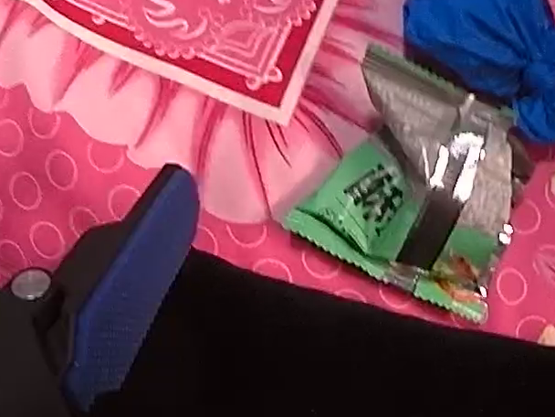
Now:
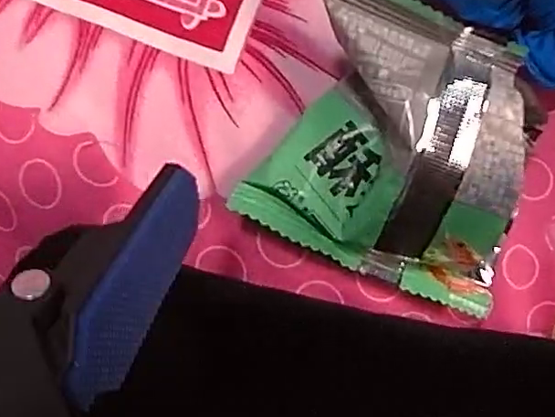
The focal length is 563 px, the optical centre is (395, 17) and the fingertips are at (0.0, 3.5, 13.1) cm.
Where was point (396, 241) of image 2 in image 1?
[412, 256]
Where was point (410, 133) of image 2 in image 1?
[425, 173]
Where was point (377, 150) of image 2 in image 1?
[400, 186]
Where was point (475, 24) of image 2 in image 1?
[478, 92]
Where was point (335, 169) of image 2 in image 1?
[367, 200]
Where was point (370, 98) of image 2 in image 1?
[395, 146]
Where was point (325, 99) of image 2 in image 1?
[360, 147]
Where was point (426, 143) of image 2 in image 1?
[437, 180]
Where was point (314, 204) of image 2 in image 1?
[350, 226]
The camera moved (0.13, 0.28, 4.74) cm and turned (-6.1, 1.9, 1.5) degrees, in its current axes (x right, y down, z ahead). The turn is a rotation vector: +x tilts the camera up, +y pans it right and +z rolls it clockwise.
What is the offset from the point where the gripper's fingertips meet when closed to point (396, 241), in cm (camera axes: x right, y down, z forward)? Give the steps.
In image 1: (412, 256)
Lens distortion: too large to triangulate
Depth ≈ 13.3 cm
Right of the camera ≈ 0.0 cm
Down from the camera ≈ 5.6 cm
From the fingertips = (right, down, depth) - fingertips = (0.0, 5.6, 13.3) - (0.0, 3.5, 13.1) = (0.0, 2.1, 0.2) cm
Would the fingertips close on that exact spot? no
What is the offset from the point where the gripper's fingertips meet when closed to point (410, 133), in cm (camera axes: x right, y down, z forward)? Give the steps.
In image 1: (425, 173)
Lens distortion: too large to triangulate
Depth ≈ 12.9 cm
Right of the camera = (x - centre x) * depth / focal length = (410 - 395) * 12.9 / 563 = 0.3 cm
Down from the camera = (y - centre y) * depth / focal length = (133 - 17) * 12.9 / 563 = 2.7 cm
From the fingertips = (right, down, depth) - fingertips = (0.3, 2.7, 12.9) - (0.0, 3.5, 13.1) = (0.3, -0.8, -0.2) cm
Would the fingertips close on that exact spot? yes
